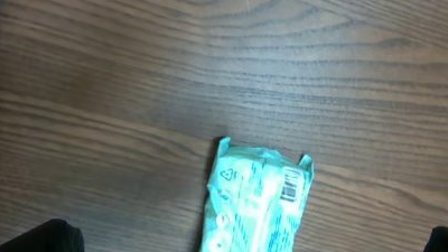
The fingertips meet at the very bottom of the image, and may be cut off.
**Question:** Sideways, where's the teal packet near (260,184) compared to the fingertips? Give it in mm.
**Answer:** right: 8mm

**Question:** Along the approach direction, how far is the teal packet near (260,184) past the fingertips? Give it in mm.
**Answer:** 147mm

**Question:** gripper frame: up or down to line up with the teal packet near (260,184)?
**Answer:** down

